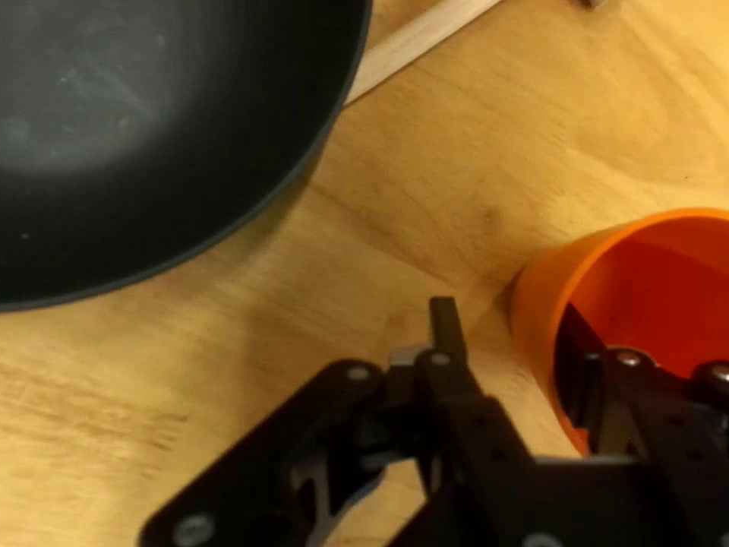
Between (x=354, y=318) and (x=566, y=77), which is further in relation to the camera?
(x=566, y=77)

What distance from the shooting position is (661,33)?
0.822 ft

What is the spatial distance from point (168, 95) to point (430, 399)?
0.461ft

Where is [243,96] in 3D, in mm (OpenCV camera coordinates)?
(-39, -58, 185)

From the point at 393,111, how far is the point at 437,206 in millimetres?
41

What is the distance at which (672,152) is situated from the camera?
0.252m

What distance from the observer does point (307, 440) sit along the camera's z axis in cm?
9.8

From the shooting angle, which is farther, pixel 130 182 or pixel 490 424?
pixel 130 182

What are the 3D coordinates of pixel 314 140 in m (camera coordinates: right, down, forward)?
(-0.013, -0.034, 0.144)

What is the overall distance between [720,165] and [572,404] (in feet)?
0.620

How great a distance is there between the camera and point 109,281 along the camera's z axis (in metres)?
0.129

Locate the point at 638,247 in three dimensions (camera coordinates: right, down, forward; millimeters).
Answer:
(110, -11, 217)

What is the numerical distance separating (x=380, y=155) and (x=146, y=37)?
88mm

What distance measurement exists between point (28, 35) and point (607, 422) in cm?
19.9

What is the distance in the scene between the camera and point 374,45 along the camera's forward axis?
8.44 inches

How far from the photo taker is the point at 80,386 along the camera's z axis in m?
0.187

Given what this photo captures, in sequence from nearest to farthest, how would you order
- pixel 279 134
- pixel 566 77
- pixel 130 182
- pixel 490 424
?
1. pixel 490 424
2. pixel 279 134
3. pixel 130 182
4. pixel 566 77

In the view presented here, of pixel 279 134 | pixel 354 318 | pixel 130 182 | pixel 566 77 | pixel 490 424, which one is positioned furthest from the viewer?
pixel 566 77

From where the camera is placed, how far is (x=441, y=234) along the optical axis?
0.221m

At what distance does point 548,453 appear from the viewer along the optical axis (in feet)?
0.767

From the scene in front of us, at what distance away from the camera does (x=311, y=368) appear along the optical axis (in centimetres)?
20.7

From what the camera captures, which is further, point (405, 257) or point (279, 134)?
point (405, 257)

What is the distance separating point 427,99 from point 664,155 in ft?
0.392
